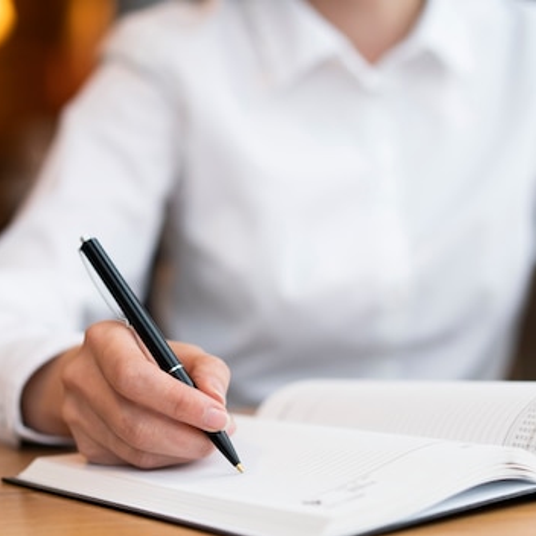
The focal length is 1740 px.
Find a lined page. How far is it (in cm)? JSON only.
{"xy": [451, 408], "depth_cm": 84.7}
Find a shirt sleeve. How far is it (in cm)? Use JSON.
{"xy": [43, 252], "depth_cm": 110.5}
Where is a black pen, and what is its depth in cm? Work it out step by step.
Position in the image: (146, 329)
Edge pixels: (86, 238), (241, 469)
Apparent size = √((241 − 86)² + (469 − 238)²) = 278 px
Physical size ≈ 12.6 cm
Depth = focal length × physical size ÷ apparent size = 1740 × 12.6 ÷ 278 = 78.9 cm
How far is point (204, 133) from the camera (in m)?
1.191
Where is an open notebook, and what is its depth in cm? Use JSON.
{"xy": [382, 460], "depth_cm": 74.4}
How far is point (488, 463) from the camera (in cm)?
72.7
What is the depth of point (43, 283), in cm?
106.2
